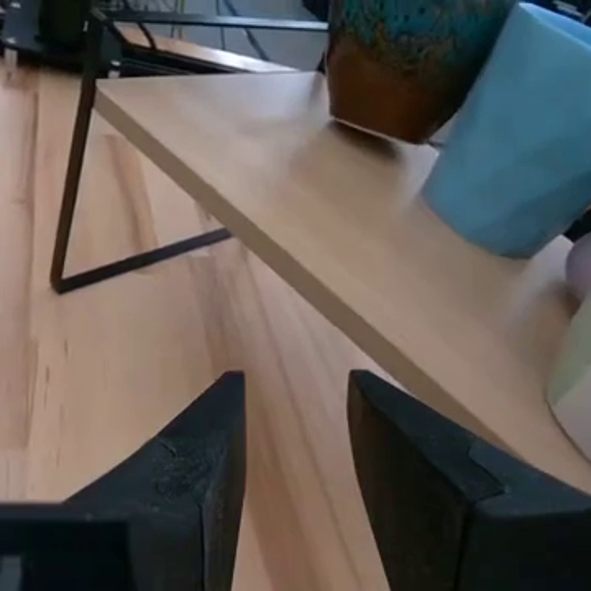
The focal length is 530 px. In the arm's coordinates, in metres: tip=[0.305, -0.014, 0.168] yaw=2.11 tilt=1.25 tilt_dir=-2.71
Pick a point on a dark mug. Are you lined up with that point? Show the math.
Dark mug: at (404, 59)
Spot straight below the gripper: below the picture
Error right in the picture: about 0.060 m
Error up in the picture: about 0.207 m
Picture right, in the arm's axes = (cos(yaw), sin(yaw)) = (cos(2.11), sin(2.11)) = (-0.513, 0.858)
Picture up, in the arm's axes = (-sin(yaw), cos(yaw)) = (-0.858, -0.513)
Move = error right * picture right + error up * picture up = 0.060 * (-0.513, 0.858) + 0.207 * (-0.858, -0.513) = (-0.208, -0.055) m
New position = tip + move = (0.305, -0.014) + (-0.208, -0.055) = (0.097, -0.069) m
Distance to move = sqrt((-0.208)^2 + (-0.055)^2) = 0.215 m
Lined up (within 0.02 m)? 0.215 >= 0.02, so no
